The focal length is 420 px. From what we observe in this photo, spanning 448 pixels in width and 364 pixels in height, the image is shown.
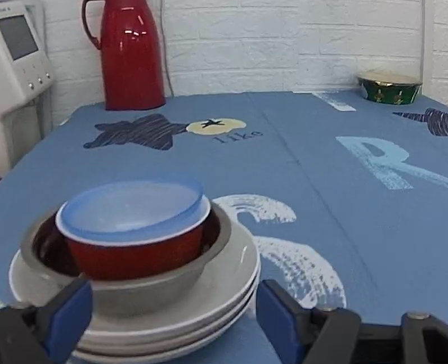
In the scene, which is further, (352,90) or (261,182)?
(352,90)

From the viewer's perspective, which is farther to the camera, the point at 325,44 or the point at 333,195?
the point at 325,44

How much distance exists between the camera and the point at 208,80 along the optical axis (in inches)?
38.70

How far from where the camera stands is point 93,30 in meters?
0.882

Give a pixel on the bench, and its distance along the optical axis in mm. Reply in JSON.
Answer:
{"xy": [395, 216], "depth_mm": 422}

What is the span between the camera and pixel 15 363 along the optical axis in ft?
0.221

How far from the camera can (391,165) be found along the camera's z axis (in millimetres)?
550

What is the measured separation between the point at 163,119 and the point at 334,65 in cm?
46.7

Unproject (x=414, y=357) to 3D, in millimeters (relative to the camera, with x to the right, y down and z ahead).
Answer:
(40, 35, 74)

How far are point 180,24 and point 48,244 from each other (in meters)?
0.771

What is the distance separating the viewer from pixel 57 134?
734 millimetres

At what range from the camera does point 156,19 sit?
918 millimetres

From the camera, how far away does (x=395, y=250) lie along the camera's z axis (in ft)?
1.196

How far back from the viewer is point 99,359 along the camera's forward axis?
8.75 inches

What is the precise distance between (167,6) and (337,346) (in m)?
0.947

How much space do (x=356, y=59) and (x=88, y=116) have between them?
0.655 meters

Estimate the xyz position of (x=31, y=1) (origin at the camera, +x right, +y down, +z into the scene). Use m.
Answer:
(-0.448, -0.434, 0.857)

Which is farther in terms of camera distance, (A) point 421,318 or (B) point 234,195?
(B) point 234,195
